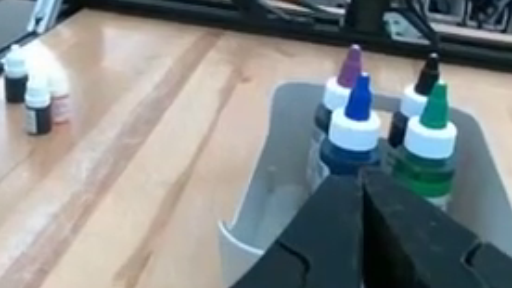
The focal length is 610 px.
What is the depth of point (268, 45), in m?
0.73
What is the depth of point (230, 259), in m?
0.24
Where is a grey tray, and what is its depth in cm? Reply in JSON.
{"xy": [479, 210], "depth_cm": 33.2}
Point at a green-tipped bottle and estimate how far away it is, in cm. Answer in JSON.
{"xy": [422, 168], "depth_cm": 33.6}
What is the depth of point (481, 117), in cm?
61.0
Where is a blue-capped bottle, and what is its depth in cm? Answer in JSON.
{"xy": [360, 132], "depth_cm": 32.6}
